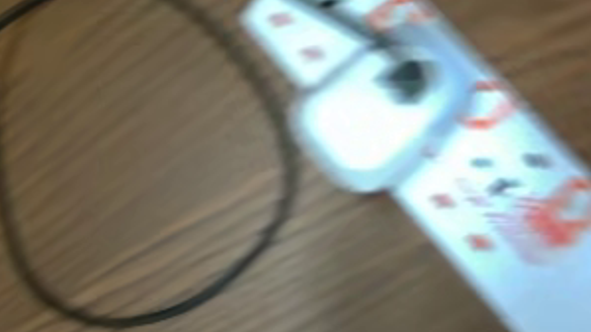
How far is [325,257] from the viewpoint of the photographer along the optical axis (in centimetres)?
31.2

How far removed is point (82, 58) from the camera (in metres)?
0.340

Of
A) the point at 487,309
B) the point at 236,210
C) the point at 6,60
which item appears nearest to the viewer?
the point at 487,309

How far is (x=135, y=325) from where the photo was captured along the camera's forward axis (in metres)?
0.320

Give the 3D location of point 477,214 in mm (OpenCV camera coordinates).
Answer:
(74, 20, 278)

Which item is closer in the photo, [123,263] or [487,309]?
[487,309]

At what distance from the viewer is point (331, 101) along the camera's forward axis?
258mm

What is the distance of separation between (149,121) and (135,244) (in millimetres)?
64

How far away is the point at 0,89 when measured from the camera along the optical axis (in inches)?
13.60

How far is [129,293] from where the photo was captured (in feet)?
1.062

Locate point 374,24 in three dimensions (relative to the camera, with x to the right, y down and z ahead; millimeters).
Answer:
(35, -64, 292)

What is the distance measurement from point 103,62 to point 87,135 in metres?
0.041

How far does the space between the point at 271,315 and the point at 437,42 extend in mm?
148

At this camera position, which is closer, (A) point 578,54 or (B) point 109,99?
(A) point 578,54

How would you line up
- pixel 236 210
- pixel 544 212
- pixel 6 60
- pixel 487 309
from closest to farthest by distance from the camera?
pixel 544 212 → pixel 487 309 → pixel 236 210 → pixel 6 60

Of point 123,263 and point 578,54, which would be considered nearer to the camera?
point 578,54

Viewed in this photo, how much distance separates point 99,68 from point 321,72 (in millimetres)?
126

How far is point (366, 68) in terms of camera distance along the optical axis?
0.258 metres

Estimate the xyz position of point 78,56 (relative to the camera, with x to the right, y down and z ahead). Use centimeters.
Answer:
(-12.0, -6.0, 34.0)

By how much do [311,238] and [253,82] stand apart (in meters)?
0.083

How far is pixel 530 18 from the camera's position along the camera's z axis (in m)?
0.309

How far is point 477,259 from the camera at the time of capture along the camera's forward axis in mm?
277

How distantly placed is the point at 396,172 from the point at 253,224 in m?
0.088
